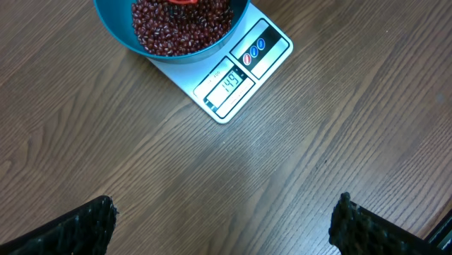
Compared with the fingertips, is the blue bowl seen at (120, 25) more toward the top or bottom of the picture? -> top
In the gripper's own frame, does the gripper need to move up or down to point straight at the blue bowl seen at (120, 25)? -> up
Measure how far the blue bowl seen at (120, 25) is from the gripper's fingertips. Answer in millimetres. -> 254
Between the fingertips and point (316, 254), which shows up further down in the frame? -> point (316, 254)
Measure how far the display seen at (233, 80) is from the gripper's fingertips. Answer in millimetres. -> 238
